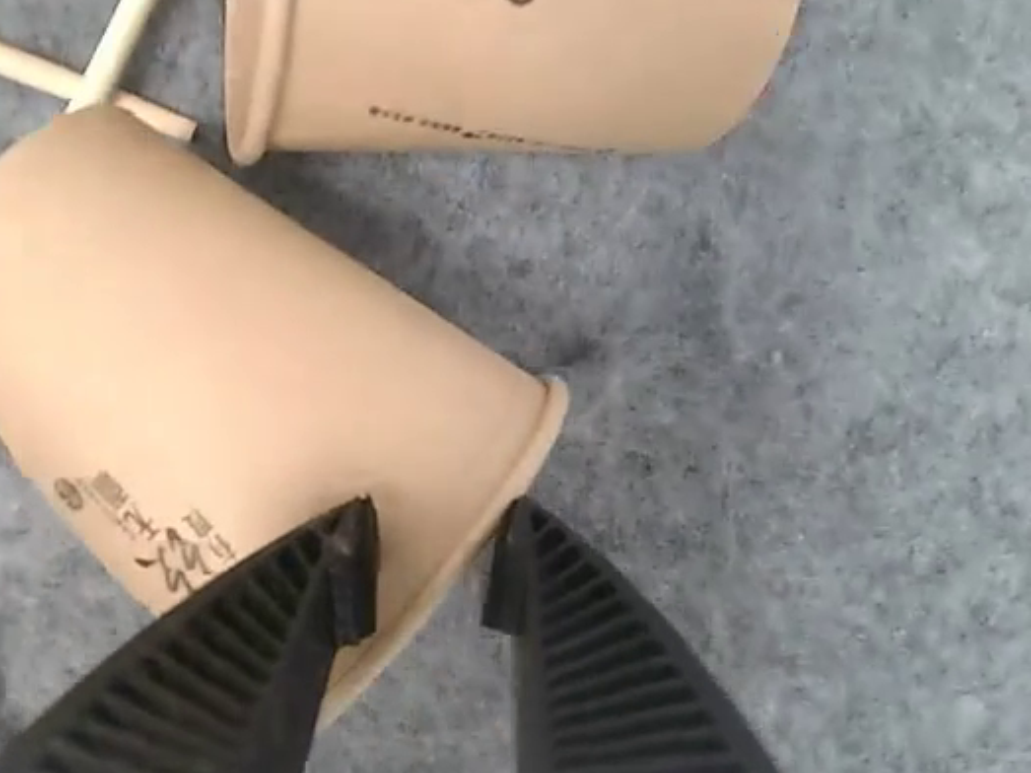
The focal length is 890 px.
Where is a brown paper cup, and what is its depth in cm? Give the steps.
Location: (196, 373)
Endpoints: (102, 562), (306, 233)
Size in pixels = sqrt((306 - 102)^2 + (562 - 233)^2) = 387 px
True size ≈ 6.1 cm
Distance from the camera = focal length * true size / size in pixels = 890 * 6.1 / 387 = 14.0 cm
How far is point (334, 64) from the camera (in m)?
0.127
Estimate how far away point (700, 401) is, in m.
0.195
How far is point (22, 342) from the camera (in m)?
0.131
